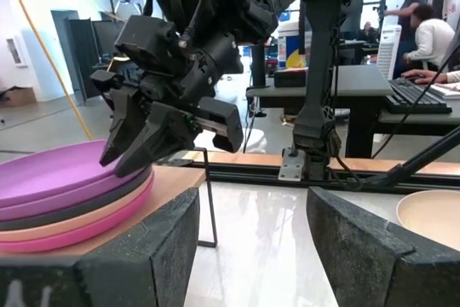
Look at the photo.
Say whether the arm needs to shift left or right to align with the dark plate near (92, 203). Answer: left
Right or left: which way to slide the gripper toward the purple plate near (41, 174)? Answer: left
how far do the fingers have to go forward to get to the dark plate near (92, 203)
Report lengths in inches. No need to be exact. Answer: 5
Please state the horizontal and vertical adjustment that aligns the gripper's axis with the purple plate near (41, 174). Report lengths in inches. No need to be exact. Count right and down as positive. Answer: -10, 3
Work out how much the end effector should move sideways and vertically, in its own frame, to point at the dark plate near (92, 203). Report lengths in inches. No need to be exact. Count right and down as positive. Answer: -6, 3
